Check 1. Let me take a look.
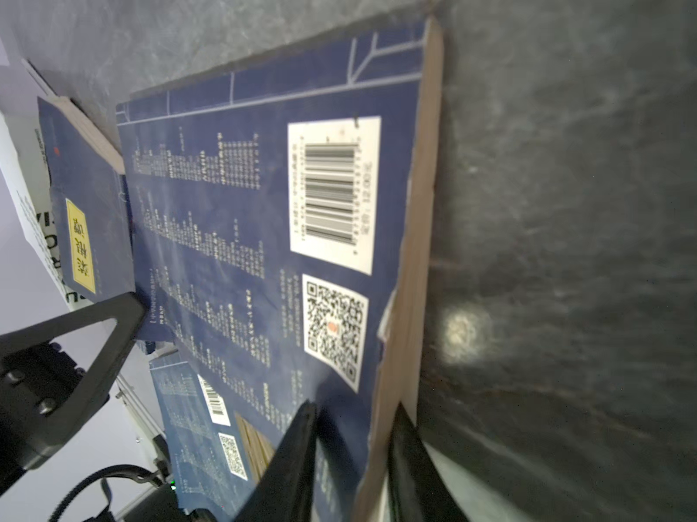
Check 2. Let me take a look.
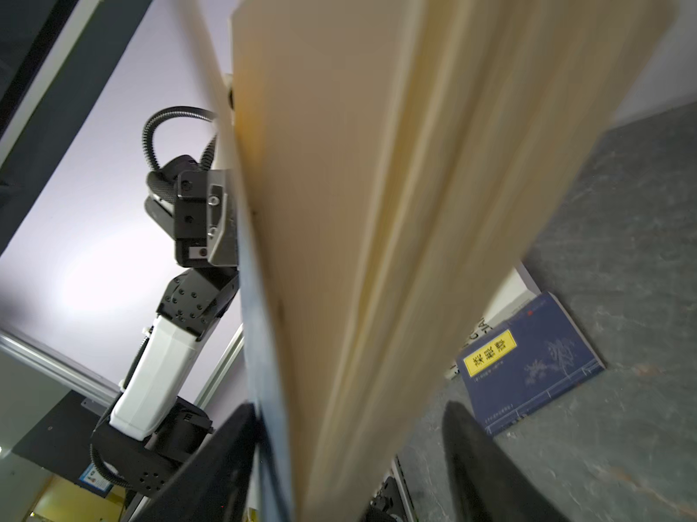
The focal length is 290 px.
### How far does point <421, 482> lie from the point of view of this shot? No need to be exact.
50 centimeters

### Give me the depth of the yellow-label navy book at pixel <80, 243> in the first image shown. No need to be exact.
28 centimeters

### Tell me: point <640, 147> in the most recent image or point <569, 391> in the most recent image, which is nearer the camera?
point <569, 391> in the most recent image

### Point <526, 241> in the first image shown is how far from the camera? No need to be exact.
6 centimeters

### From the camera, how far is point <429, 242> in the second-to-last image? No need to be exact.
7 centimeters

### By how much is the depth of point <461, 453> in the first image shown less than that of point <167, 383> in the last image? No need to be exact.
26 centimeters

